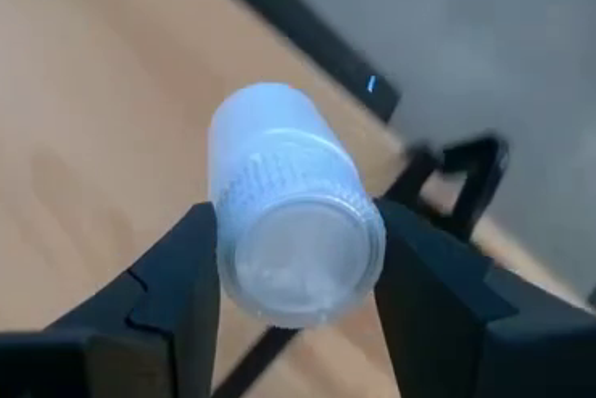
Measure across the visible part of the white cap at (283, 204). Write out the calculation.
True size ≈ 2.8 cm
Edges: (215, 213), (367, 195)
Apparent size = √((367 - 215)² + (213 - 195)²) = 153 px
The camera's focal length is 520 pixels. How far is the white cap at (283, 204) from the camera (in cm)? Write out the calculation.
Distance = focal length · true size / apparent size = 520 · 2.8 / 153 = 9.5 cm
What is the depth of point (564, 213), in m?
1.256
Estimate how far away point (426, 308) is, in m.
0.074
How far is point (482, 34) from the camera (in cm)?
130.9
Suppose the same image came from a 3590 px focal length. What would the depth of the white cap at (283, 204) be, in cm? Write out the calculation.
Distance = focal length · true size / apparent size = 3590 · 2.8 / 153 = 65.7 cm
